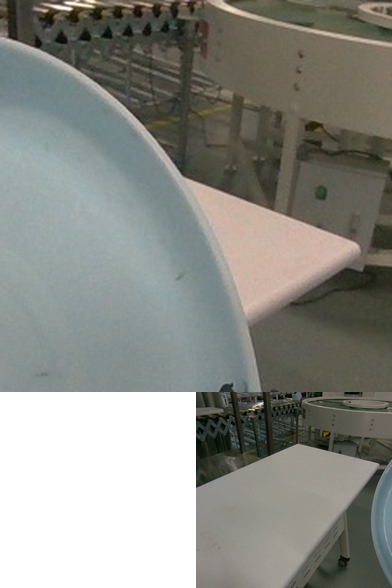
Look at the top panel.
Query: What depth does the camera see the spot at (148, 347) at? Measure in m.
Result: about 0.11 metres
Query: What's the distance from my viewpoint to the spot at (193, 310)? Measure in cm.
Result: about 10 centimetres
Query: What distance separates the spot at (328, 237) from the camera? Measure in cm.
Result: about 81 centimetres
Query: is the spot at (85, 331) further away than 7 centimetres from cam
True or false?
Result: true
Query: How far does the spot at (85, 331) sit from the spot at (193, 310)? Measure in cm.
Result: about 3 centimetres
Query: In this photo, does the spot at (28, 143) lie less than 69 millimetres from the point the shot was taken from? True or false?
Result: false
